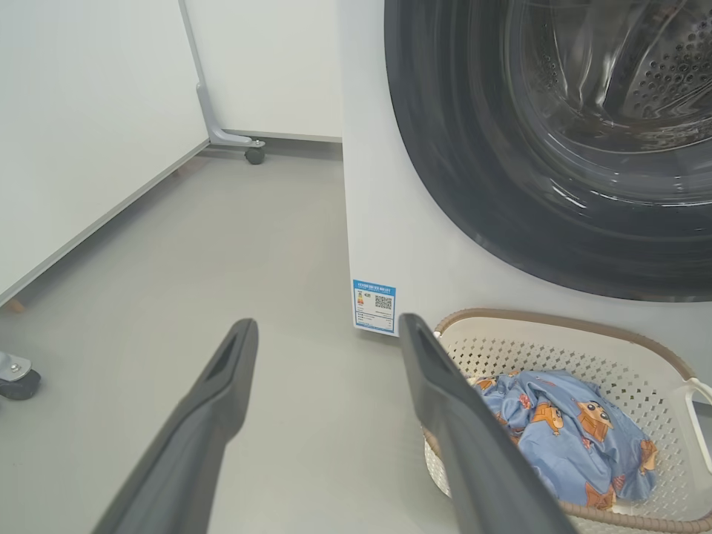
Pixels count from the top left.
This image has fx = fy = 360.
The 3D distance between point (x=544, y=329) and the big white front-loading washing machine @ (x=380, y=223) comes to 9.7 in.
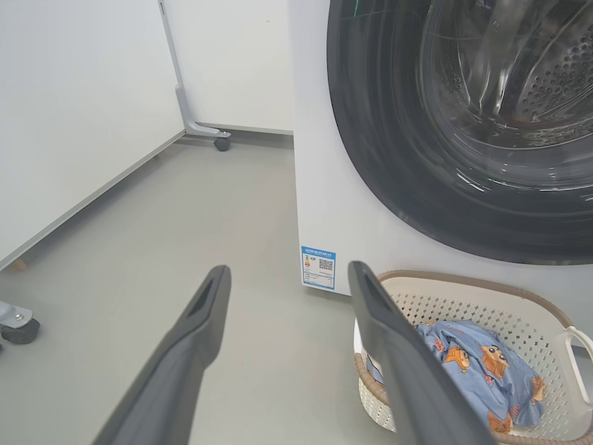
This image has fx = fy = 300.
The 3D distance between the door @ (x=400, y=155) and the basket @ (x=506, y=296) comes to 11.2 in.
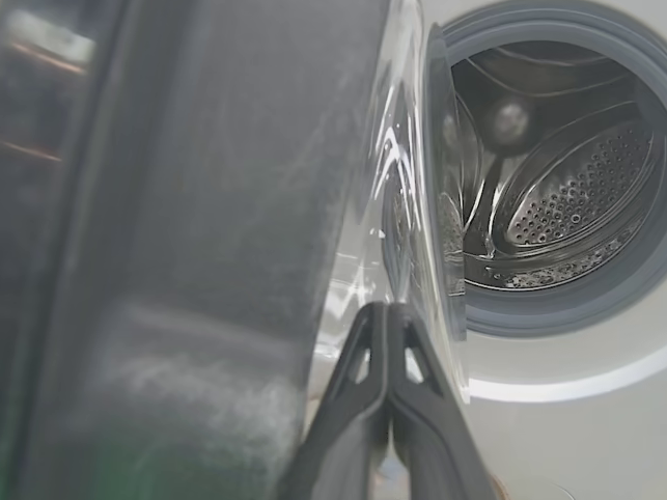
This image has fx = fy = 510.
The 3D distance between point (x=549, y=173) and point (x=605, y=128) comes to 2.6 in.
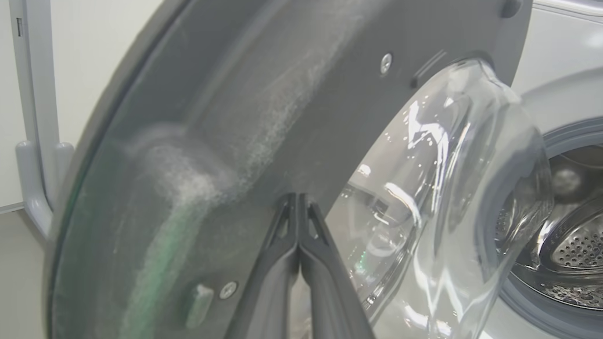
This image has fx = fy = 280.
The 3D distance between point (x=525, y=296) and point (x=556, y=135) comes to 9.8 in.
